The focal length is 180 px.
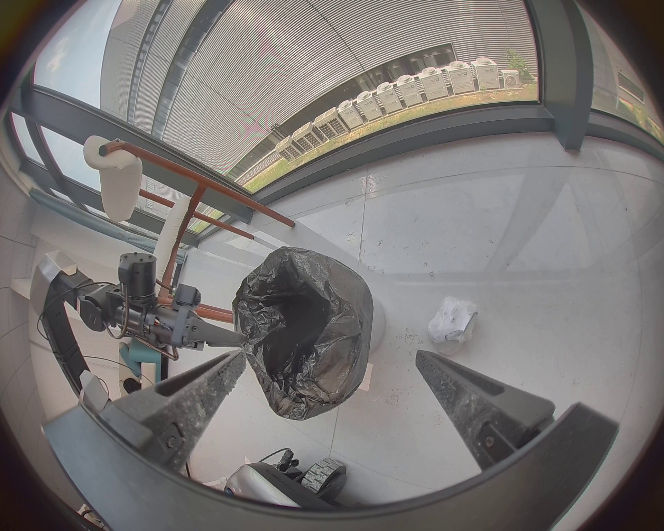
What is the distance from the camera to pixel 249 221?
1003mm

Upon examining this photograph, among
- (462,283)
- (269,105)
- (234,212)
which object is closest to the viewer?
(462,283)

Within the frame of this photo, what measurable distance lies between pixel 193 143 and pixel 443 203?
102.7 centimetres

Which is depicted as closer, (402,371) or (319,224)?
(402,371)

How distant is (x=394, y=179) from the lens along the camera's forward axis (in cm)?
49.0

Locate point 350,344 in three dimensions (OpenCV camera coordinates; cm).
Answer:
(2.3, 9.2, 20.0)

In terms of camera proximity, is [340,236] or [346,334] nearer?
[346,334]

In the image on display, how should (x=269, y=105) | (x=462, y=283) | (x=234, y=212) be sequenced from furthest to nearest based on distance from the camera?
(x=234, y=212), (x=269, y=105), (x=462, y=283)

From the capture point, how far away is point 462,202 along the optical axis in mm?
353

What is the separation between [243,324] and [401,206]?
0.46m

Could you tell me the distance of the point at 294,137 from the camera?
0.59m

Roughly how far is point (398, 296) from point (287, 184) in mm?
683

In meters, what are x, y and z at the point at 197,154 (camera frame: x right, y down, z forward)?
(-0.657, -0.551, 0.668)

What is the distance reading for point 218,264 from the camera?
3.715 ft

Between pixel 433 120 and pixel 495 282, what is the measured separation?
483mm

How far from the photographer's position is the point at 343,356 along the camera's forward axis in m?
0.20

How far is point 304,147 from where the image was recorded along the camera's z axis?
0.64m

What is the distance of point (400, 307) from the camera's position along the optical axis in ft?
1.25

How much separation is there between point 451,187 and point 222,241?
1.40 meters

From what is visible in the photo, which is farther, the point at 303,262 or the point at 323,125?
the point at 323,125

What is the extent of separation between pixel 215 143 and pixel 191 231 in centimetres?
161.2

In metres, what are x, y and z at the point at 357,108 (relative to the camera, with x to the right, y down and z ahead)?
(0.083, -0.495, 0.447)

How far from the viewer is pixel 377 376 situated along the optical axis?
0.35 meters
